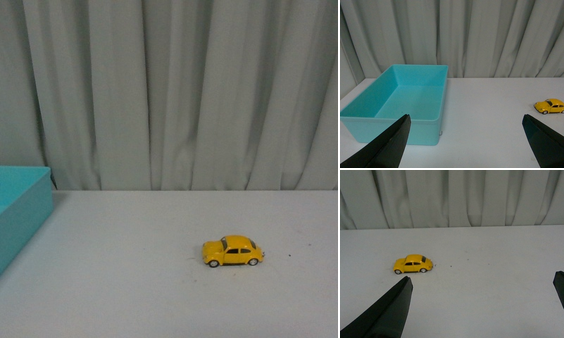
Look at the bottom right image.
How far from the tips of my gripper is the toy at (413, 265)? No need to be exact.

39 centimetres.

